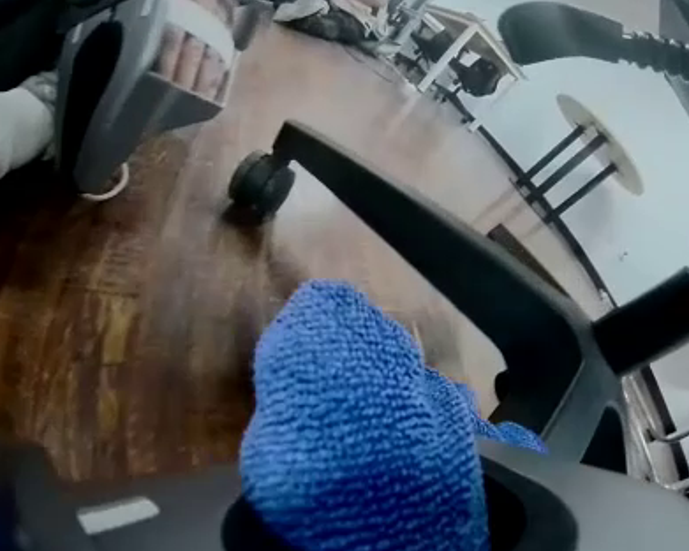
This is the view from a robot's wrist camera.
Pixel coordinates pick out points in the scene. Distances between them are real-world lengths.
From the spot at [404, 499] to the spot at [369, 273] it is 27.7 cm.
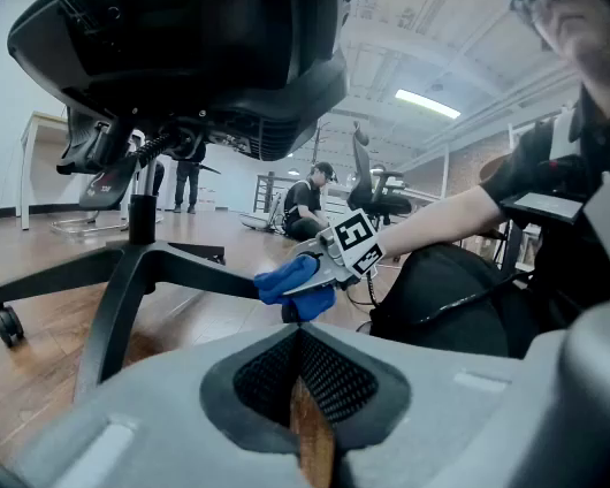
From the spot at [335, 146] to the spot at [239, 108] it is 458.0 cm.
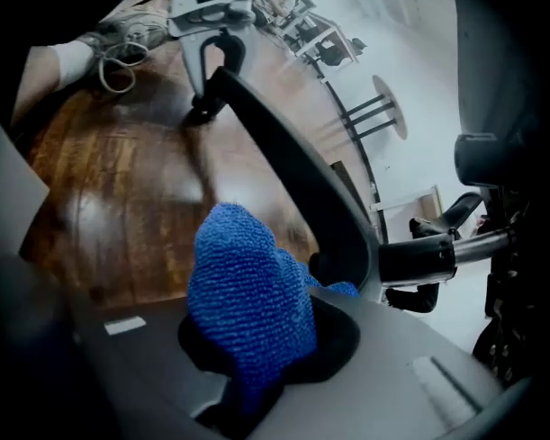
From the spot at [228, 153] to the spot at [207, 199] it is 9.7 cm.
